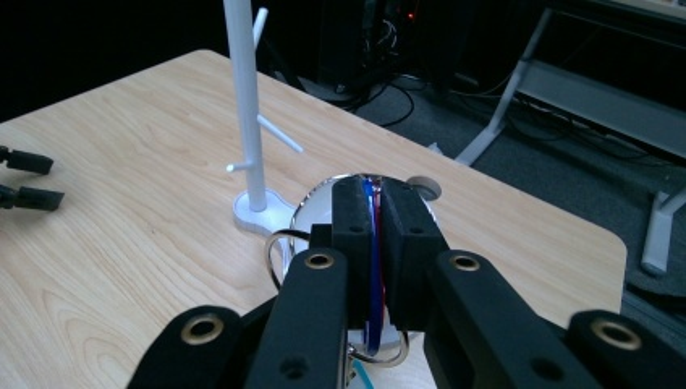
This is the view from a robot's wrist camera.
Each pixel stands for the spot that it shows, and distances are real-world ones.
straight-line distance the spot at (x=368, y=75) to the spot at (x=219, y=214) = 153.9 cm
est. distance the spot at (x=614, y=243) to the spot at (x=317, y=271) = 50.0 cm
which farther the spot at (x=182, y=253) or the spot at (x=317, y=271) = the spot at (x=182, y=253)
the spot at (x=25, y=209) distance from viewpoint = 41.0 cm
